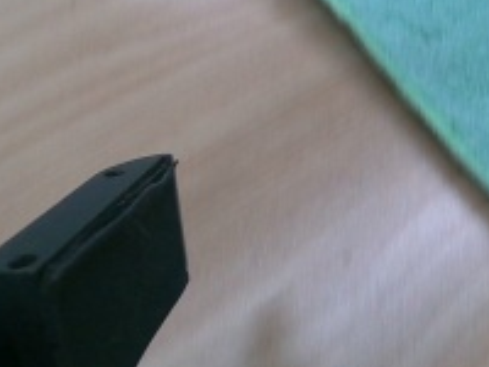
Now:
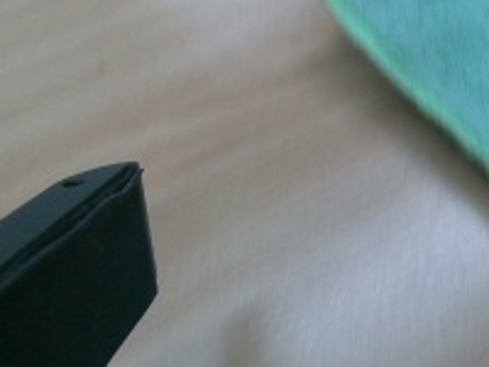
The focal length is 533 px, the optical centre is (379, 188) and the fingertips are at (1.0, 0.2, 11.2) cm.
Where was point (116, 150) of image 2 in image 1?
[88, 69]
